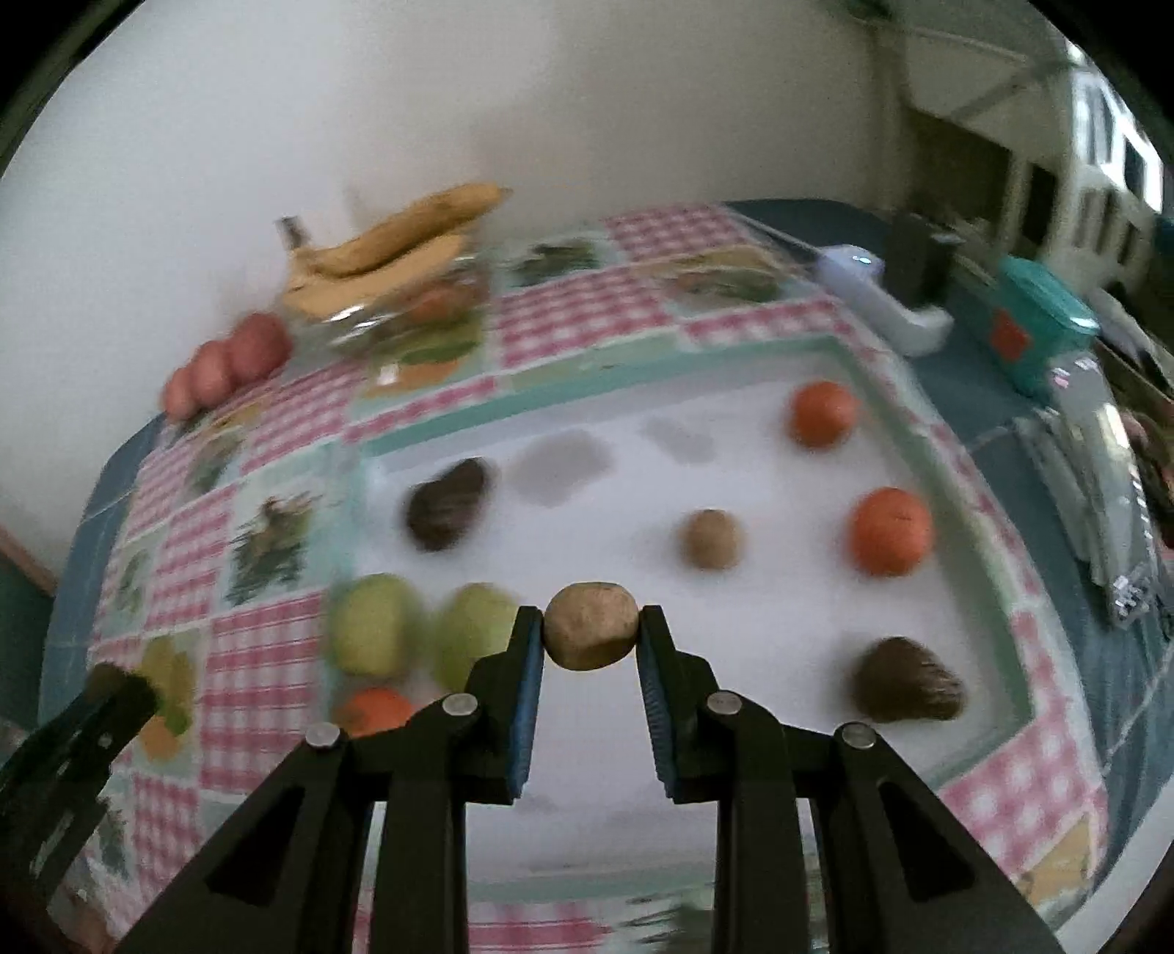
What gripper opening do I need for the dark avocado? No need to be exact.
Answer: Around 32 millimeters.
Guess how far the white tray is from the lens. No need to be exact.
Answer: Around 170 millimeters.
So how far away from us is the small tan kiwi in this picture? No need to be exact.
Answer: Around 109 millimeters.
